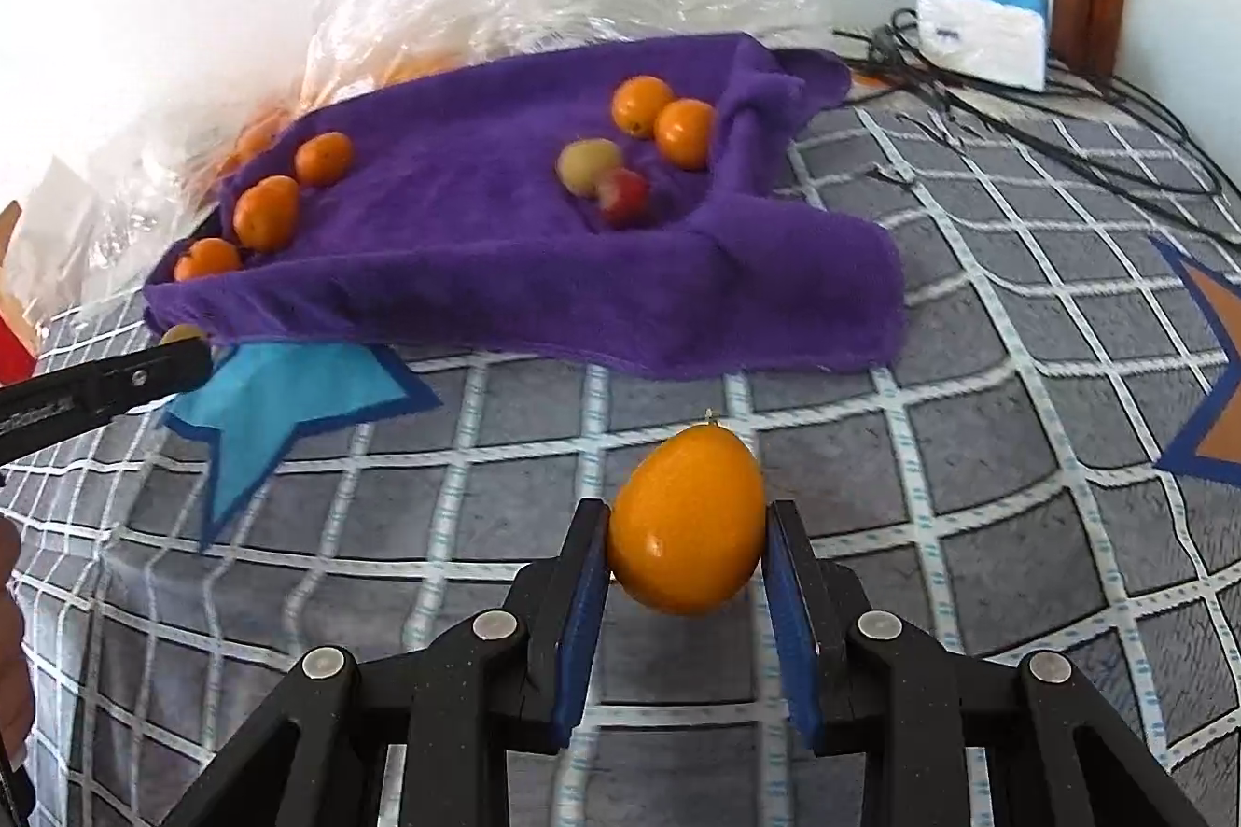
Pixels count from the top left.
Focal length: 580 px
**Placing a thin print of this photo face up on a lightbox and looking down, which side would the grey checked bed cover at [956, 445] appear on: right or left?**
right

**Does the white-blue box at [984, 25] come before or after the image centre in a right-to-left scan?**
before

